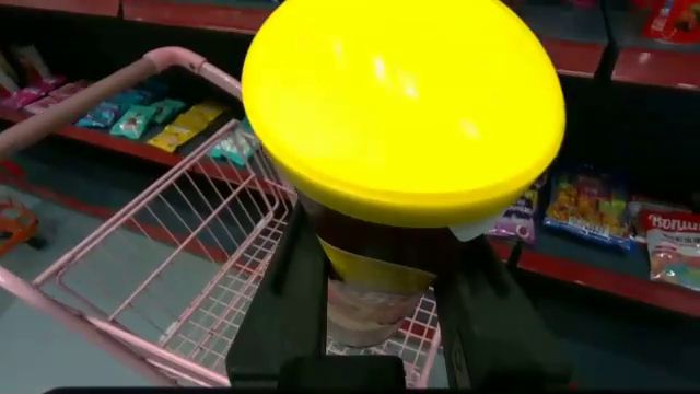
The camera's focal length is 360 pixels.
Question: How far does pixel x=111, y=33 lie from the point of view of this shot?
Answer: 1161 mm

Question: How much more depth does pixel x=90, y=176 have than pixel x=606, y=188?
Answer: 813 mm

Question: Which of the two, pixel x=630, y=263 or pixel x=580, y=65, is further from the camera?
Answer: pixel x=630, y=263

Question: Check whether the distance from the camera to pixel x=62, y=367 exceeds 2000 mm.
Answer: no

Question: From this vantage point, how far off is pixel x=591, y=305?
Answer: 1030 mm

Question: Estimate the real-world distance between pixel x=62, y=367 and pixel x=111, y=33.
Answer: 1095 mm

